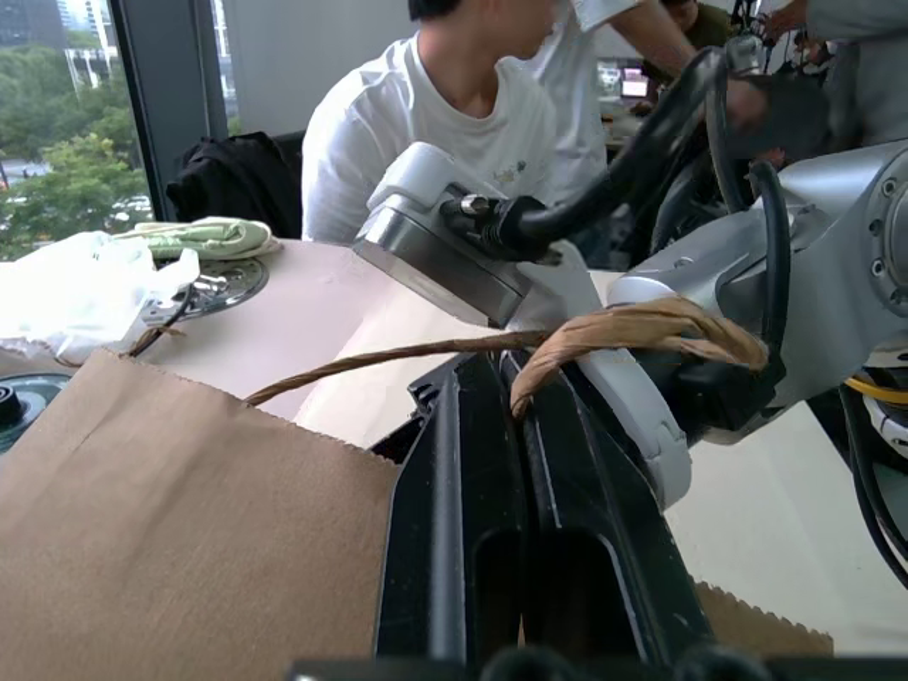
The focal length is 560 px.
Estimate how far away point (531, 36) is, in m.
0.79
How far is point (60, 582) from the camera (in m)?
0.10
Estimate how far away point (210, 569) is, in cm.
9.7
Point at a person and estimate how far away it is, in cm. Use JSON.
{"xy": [440, 114], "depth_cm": 80.7}
